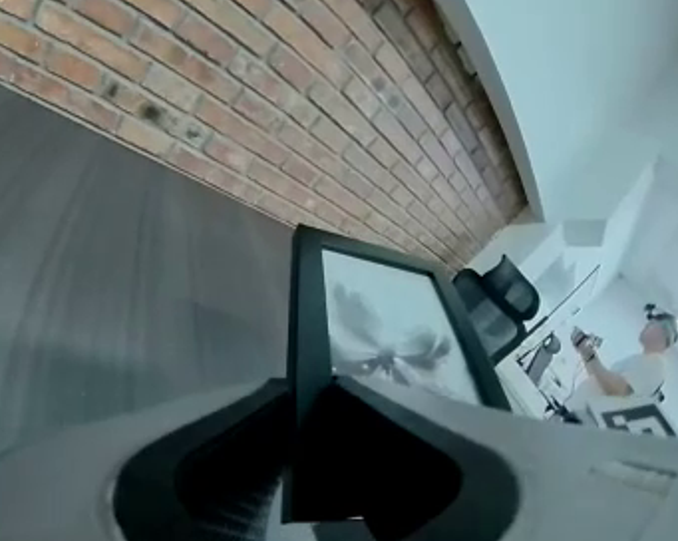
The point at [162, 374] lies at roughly 28.9 cm from the camera.
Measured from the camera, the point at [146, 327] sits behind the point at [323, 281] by 16.4 cm.
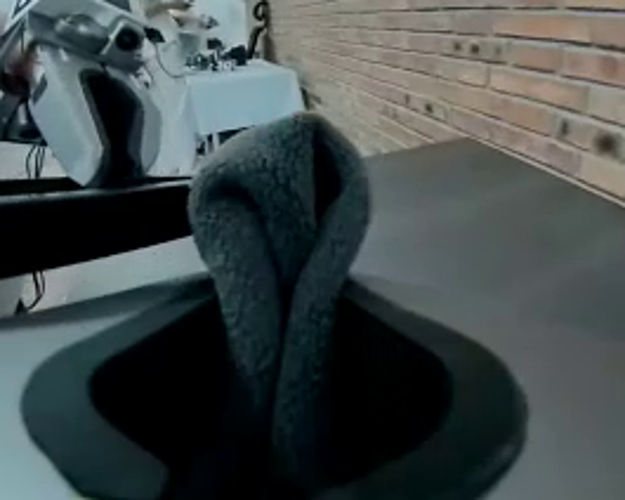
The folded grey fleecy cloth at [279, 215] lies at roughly 9.4 cm from the camera.
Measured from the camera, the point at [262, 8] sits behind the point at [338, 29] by 113.0 cm.
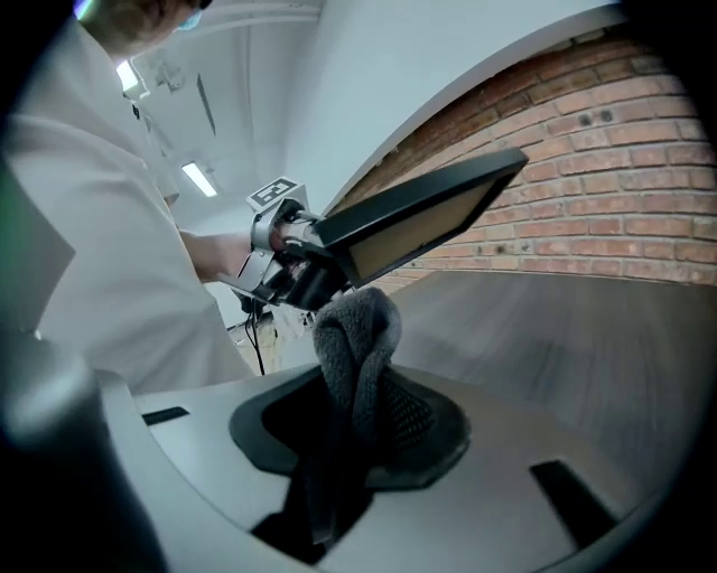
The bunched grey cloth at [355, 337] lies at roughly 8.9 cm from the camera.
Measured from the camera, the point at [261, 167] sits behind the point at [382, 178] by 161.3 cm.
